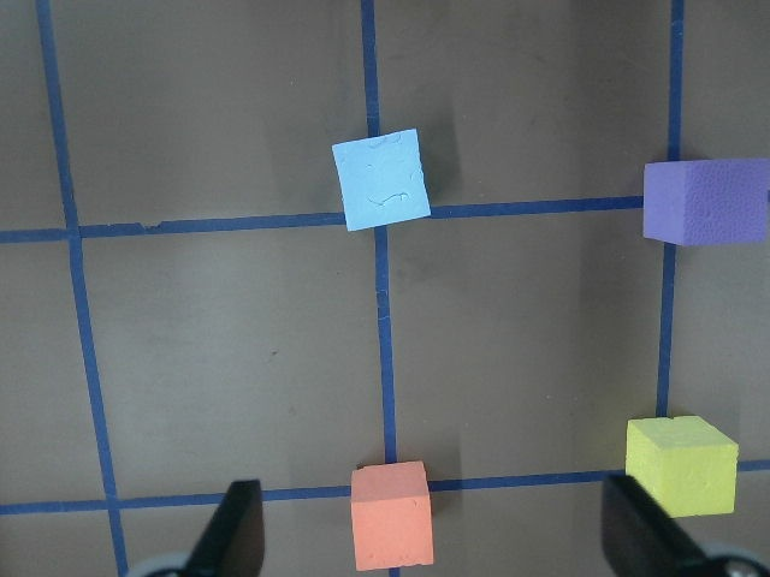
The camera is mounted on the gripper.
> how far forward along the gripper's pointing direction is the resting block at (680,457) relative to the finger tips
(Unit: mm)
261 mm
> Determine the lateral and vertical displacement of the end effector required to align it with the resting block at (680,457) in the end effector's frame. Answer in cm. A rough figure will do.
Right: 21 cm, down: 10 cm
